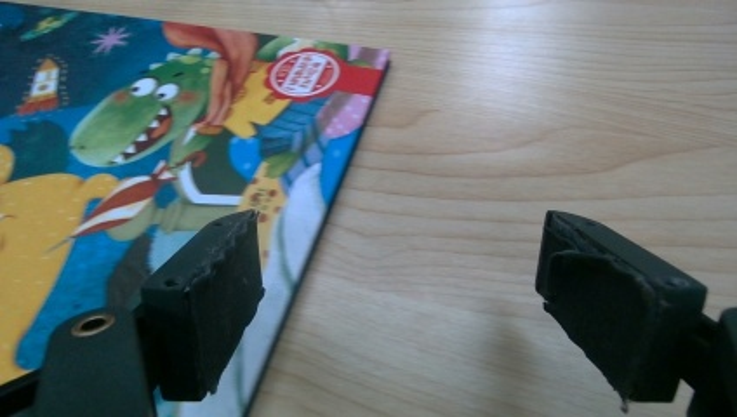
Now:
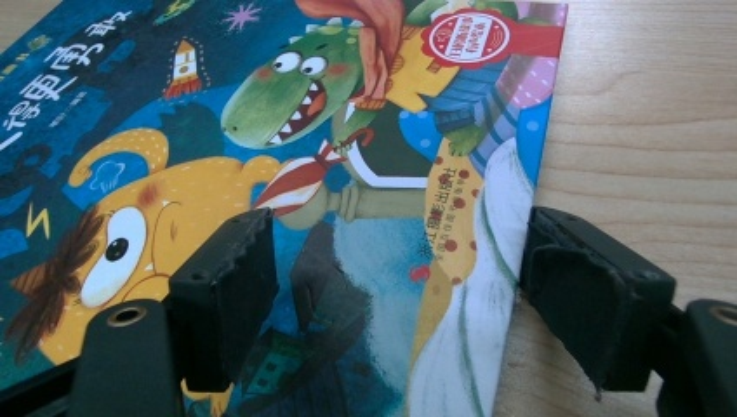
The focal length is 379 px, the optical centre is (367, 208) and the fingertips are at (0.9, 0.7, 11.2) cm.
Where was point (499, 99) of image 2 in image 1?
[316, 130]
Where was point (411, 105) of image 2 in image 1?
[242, 131]
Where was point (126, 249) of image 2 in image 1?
out of view
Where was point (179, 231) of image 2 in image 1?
[9, 244]
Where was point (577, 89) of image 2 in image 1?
[387, 122]
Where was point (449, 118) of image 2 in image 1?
[272, 144]
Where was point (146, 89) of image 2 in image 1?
[2, 104]
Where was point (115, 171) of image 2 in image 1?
out of view
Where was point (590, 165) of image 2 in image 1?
[382, 187]
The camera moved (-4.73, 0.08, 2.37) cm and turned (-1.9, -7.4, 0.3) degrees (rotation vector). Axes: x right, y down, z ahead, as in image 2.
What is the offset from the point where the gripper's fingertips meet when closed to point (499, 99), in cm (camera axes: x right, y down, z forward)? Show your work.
Match in image 1: (316, 130)
Lens distortion: small
Corrected for the turn = (316, 130) rotated by (1.9, 7.4, -0.3) degrees = (365, 118)
Shift in x = 365 − 499 = -134 px
Pixels from centre = 365 − 367 = -2 px
Depth = (focal length × move right − pixels from centre × move ahead) ÷ shift = (379 × (-4.73) − (-2) × 2.37) ÷ (-134) = (-1792.67 − (-4.74)) ÷ (-134) = -1787.93 ÷ (-134) = 13.3 cm
Right of the camera = (x − centre x) × depth ÷ focal length = (499 − 367) × 13.3 ÷ 379 = 4.6 cm
Down from the camera = (y − centre y) × depth ÷ focal length = (99 − 208) × 13.3 ÷ 379 = -3.8 cm
From the fingertips = (right, down, depth) − fingertips = (4.6, -3.8, 13.3) − (0.9, 0.7, 11.2) = (3.7, -4.5, 2.1) cm
Between the fingers? no
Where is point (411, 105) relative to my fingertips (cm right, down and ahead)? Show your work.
Match in image 1: (242, 131)
Lens distortion: small
Corrected for the turn = (242, 131) rotated by (1.9, 7.4, -0.3) degrees = (293, 121)
Shift in x = 293 − 411 = -118 px
Pixels from centre = 293 − 367 = -74 px
Depth = (focal length × move right − pixels from centre × move ahead) ÷ shift = (379 × (-4.73) − (-74) × 2.37) ÷ (-118) = (-1792.67 − (-175.38)) ÷ (-118) = -1617.29 ÷ (-118) = 13.7 cm
Right of the camera = (x − centre x) × depth ÷ focal length = (411 − 367) × 13.7 ÷ 379 = 1.6 cm
Down from the camera = (y − centre y) × depth ÷ focal length = (105 − 208) × 13.7 ÷ 379 = -3.7 cm
From the fingertips = (right, down, depth) − fingertips = (1.6, -3.7, 13.7) − (0.9, 0.7, 11.2) = (0.7, -4.4, 2.5) cm
Between the fingers? no
